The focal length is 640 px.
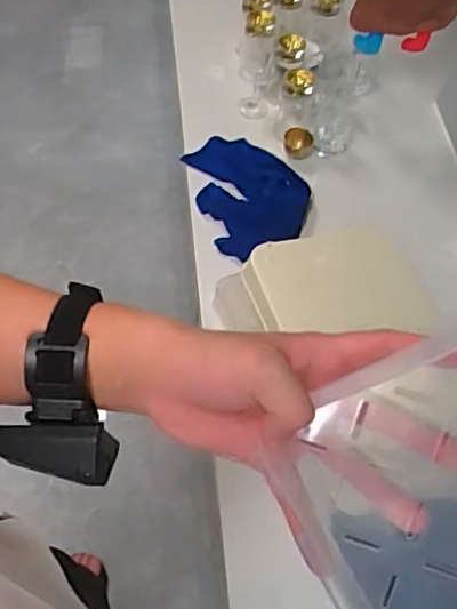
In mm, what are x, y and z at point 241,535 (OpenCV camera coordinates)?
(13, 235, 664)

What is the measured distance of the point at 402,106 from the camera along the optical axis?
98.7cm

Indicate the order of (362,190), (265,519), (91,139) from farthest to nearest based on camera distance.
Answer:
(91,139) > (362,190) > (265,519)

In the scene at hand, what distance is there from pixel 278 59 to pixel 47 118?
1.18 metres

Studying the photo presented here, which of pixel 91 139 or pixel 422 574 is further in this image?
pixel 91 139

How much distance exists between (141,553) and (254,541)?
2.616 feet

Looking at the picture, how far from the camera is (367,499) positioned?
393 mm

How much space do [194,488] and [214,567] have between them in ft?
0.54

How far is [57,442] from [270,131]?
68.8cm

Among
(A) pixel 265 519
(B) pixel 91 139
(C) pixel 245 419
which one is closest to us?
(C) pixel 245 419

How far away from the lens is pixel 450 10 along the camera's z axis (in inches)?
31.85

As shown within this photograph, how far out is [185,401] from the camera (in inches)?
13.93

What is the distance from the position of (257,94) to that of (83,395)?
2.257ft

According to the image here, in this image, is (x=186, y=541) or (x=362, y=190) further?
(x=186, y=541)

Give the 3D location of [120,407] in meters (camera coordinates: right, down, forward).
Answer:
(-0.065, 0.062, 0.386)

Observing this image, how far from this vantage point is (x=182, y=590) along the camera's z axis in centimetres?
132.9

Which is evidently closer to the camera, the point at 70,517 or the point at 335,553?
the point at 335,553

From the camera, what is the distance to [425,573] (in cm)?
38.9

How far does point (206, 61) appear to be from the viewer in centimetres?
143.8

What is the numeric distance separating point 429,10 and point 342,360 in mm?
621

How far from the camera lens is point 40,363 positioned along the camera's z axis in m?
0.37

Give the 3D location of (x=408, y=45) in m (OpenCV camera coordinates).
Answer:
(0.244, -0.352, 0.856)

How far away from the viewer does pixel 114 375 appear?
0.37 metres
